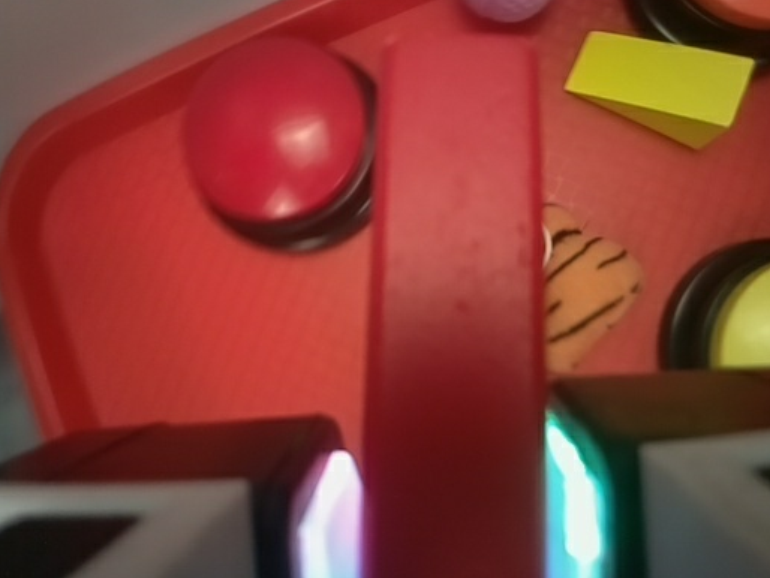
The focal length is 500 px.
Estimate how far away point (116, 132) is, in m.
0.214
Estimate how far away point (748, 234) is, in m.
0.200
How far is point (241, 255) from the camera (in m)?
0.209
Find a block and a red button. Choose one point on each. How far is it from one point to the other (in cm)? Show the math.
Block: at (683, 92), depth ~ 18.1 cm
Red button: at (274, 125), depth ~ 17.8 cm
Difference in the image plane ~ 15.2 cm
Depth difference = 18.1 - 17.8 = 0.3 cm
Straight-line distance = sqrt(difference in the image plane**2 + depth difference**2) = sqrt(15.2**2 + 0.3**2) = 15.2 cm
